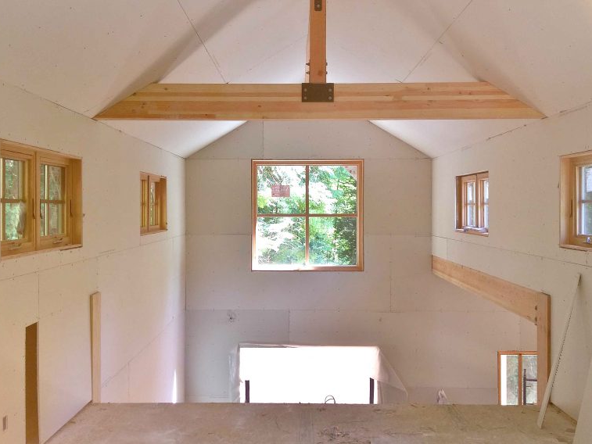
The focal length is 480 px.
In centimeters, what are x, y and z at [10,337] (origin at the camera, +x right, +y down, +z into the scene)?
(-174, 70, 290)

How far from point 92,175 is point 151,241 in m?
1.83

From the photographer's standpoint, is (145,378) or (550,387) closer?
(550,387)

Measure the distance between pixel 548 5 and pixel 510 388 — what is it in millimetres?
6649

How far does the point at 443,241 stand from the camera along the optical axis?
713cm

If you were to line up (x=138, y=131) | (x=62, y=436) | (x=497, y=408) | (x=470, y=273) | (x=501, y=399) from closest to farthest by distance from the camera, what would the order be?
(x=62, y=436)
(x=497, y=408)
(x=138, y=131)
(x=470, y=273)
(x=501, y=399)

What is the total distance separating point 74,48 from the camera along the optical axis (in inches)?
117

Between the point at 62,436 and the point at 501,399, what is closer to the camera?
the point at 62,436

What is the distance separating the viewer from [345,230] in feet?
25.5

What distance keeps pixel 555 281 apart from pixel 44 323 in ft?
13.1

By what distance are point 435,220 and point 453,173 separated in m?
1.05

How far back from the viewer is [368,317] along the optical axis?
7.70 metres

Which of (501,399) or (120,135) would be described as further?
(501,399)

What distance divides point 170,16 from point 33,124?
47.7 inches

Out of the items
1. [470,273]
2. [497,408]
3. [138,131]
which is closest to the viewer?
[497,408]

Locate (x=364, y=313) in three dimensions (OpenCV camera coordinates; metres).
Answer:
(1.09, 1.46, 7.71)

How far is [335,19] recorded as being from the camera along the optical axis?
15.2 ft

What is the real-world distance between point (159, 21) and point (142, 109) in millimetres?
896

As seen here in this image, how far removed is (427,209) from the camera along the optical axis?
7722 mm

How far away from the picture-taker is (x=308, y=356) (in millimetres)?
7664

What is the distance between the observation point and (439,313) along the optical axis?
771cm

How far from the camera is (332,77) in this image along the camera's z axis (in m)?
6.52

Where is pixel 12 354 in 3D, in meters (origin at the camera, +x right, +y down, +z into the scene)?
(-1.73, 0.81, 2.92)
